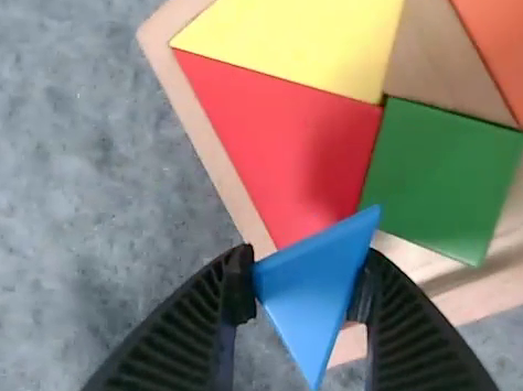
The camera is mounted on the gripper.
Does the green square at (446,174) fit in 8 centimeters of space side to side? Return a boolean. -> True
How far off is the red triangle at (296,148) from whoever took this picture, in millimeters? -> Approximately 142 millimeters.
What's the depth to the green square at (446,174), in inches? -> Approximately 5 inches.
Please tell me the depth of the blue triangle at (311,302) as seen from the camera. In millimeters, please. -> Approximately 117 millimeters.
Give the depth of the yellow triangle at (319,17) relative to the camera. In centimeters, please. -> Approximately 13 centimeters.
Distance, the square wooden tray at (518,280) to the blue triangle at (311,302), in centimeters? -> Approximately 5 centimeters.
